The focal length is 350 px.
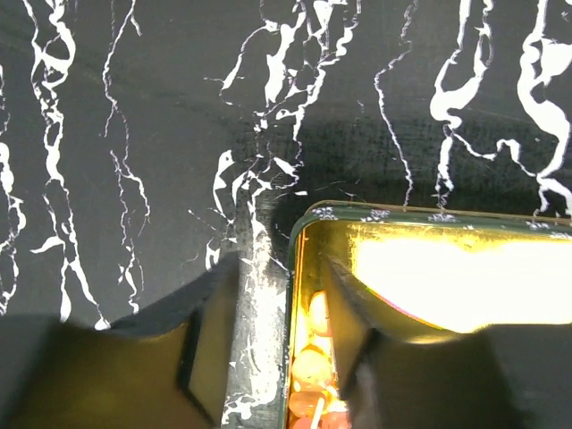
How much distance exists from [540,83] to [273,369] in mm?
203

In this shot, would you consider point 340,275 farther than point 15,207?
No

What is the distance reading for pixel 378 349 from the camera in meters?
0.07

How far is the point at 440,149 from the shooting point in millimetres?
173

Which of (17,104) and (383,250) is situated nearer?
(383,250)

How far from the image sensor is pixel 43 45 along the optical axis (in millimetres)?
195

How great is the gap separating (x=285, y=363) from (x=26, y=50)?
227mm

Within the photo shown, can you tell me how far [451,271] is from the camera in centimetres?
17.8

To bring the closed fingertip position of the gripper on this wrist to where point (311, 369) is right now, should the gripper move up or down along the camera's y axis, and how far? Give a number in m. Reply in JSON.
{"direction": "down", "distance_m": 0.061}

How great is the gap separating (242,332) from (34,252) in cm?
13.9

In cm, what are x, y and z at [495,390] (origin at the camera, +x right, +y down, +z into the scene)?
(2.4, 2.0, 4.0)

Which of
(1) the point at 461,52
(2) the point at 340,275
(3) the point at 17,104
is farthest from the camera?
(3) the point at 17,104

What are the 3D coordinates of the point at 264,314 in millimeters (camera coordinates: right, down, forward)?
(-13, 55, 199)

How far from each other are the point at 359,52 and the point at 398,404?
0.526ft

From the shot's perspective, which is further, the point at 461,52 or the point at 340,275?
the point at 461,52

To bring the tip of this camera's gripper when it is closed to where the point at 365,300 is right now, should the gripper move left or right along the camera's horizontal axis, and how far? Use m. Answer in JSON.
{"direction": "right", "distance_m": 0.024}

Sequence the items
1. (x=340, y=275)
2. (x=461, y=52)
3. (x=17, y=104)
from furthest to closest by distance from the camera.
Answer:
(x=17, y=104), (x=461, y=52), (x=340, y=275)

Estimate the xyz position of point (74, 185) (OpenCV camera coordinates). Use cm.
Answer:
(-12.6, -1.9, 20.4)

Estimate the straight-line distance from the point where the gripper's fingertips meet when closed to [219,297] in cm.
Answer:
3.2

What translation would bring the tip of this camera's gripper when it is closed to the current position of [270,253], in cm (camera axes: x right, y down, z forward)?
(-0.7, 0.0, 4.4)

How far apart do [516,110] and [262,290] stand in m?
0.16

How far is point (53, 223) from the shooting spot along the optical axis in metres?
0.21

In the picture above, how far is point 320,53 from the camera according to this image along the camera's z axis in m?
0.17

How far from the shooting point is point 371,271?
0.597 ft

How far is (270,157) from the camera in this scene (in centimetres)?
18.6

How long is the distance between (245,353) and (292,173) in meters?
0.11

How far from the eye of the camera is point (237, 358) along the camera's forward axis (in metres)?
0.21
